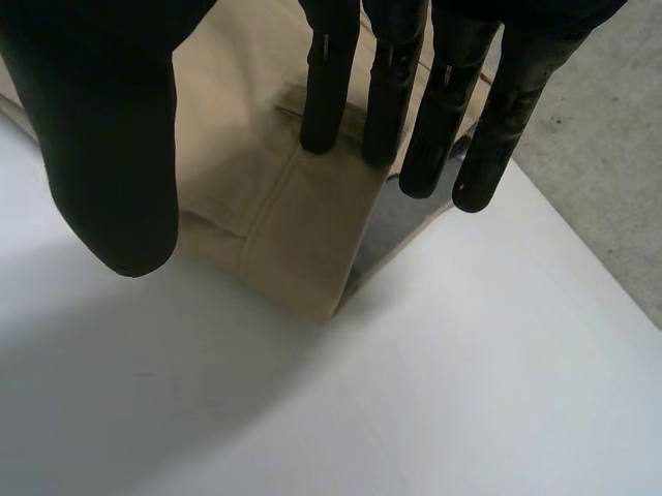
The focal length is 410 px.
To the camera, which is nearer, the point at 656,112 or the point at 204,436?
the point at 204,436

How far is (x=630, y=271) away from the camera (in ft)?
1.815

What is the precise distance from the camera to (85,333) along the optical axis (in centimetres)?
12.3

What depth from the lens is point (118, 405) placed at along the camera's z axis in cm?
11.7

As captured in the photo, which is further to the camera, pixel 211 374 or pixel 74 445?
pixel 211 374

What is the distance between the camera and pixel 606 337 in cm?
40.2

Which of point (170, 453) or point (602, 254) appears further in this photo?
point (602, 254)

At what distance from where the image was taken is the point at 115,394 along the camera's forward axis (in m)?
0.118

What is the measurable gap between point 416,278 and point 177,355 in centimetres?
15.5

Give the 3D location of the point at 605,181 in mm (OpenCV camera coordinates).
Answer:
(378, -86, 549)

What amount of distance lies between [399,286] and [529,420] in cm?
11.0

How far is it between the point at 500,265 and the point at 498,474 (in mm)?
184

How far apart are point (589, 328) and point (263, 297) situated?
358mm

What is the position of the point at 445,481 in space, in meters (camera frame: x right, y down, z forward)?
(0.050, 0.101, 0.173)

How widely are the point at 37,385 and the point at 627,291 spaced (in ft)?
2.192

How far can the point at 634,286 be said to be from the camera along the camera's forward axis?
553mm

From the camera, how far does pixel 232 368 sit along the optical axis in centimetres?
14.5

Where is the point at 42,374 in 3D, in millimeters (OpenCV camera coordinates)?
(-78, 36, 110)

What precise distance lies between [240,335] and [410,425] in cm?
8.7

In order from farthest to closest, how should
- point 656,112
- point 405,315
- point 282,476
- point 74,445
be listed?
point 656,112
point 405,315
point 282,476
point 74,445

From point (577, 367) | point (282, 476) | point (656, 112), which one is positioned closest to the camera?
point (282, 476)

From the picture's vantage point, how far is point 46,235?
133 mm

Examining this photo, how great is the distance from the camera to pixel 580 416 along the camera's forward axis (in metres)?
0.277
